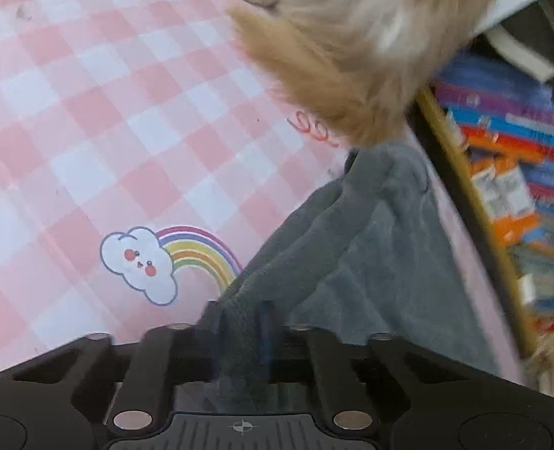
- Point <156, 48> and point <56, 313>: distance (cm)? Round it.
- 18 cm.
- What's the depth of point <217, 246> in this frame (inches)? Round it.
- 8 in.
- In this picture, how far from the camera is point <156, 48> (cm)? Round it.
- 22 cm.
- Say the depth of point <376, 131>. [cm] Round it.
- 38 cm.
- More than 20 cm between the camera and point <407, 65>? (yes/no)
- Yes.
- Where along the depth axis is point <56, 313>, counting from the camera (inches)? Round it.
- 5 in.
